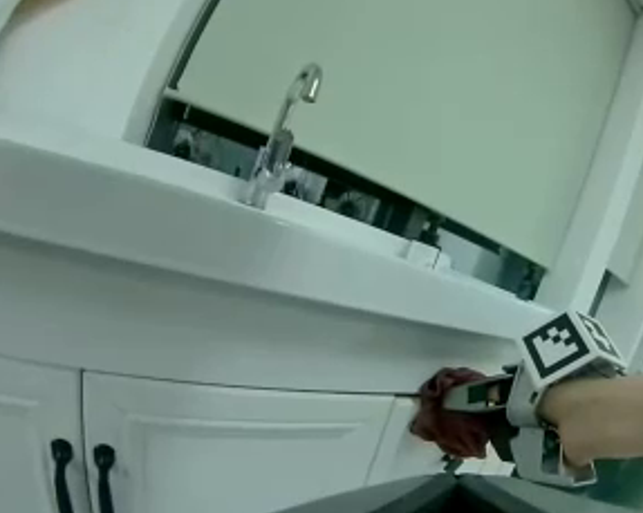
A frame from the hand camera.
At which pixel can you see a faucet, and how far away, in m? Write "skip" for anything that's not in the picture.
(287, 133), 0.57 m
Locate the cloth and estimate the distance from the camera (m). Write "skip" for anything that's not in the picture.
(453, 411), 0.32 m
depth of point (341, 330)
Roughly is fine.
Approx. 0.30 m.
